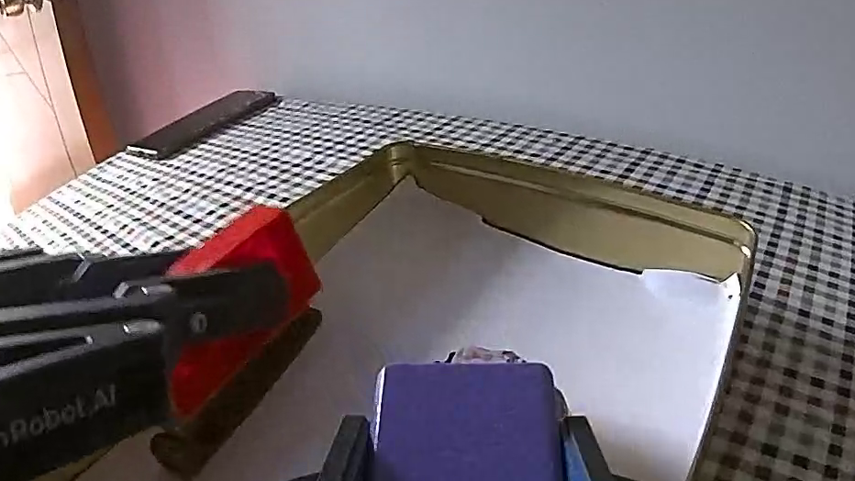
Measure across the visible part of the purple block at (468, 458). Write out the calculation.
Physical span ≈ 3.7 cm
Edge pixels: (370, 460), (560, 457)
Apparent span = sqrt((560 - 370)^2 + (460 - 457)^2) = 190 px
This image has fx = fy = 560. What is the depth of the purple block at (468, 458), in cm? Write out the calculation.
Depth = focal length * physical span / apparent span = 560 * 3.7 / 190 = 10.9 cm
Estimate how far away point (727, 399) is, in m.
0.20
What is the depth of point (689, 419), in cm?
18.9
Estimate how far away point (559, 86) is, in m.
0.43
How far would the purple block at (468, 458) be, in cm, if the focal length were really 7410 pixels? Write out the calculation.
Depth = focal length * physical span / apparent span = 7410 * 3.7 / 190 = 144.3 cm
